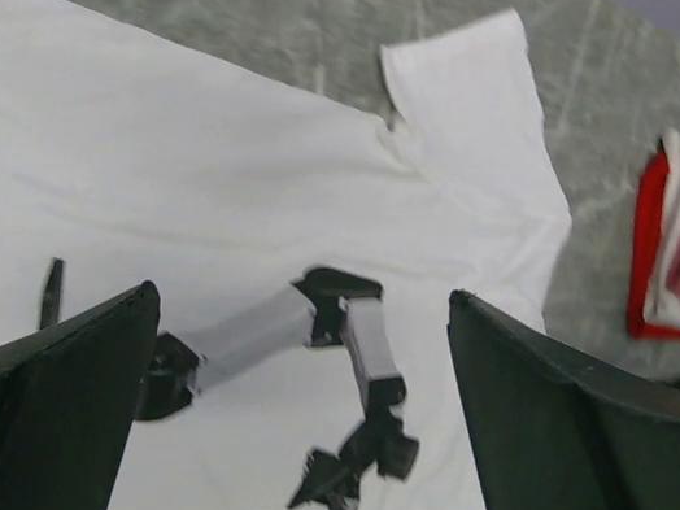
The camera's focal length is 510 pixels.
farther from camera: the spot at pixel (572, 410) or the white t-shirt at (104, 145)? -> The white t-shirt at (104, 145)
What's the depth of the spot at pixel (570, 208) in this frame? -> Approx. 20.7 in
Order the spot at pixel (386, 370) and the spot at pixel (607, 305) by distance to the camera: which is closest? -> The spot at pixel (386, 370)
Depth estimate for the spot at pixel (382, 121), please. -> Approx. 16.0 in
